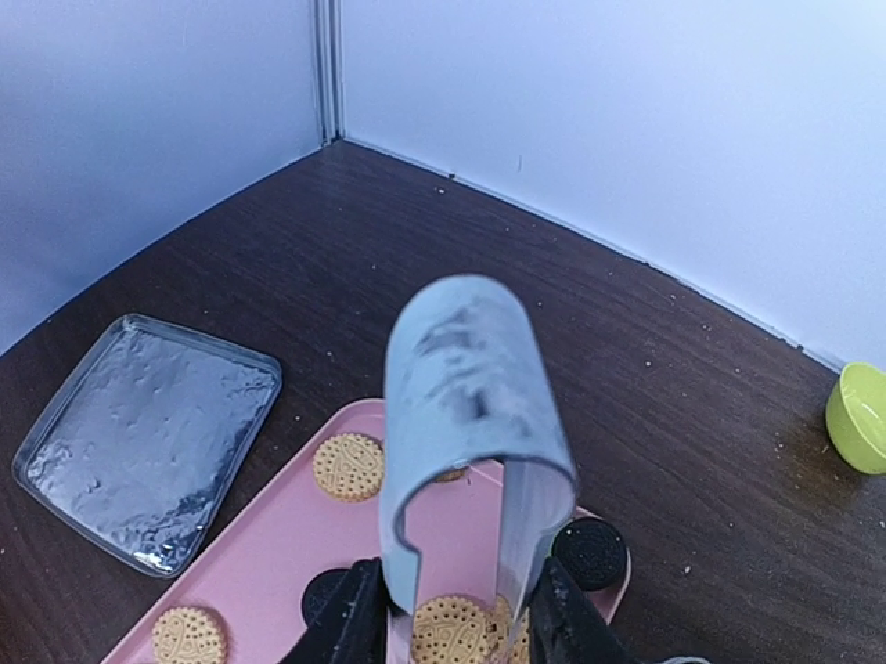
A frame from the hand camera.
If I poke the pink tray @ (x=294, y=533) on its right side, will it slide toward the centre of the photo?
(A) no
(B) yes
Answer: A
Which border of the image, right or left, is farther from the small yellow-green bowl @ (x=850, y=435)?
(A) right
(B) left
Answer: B
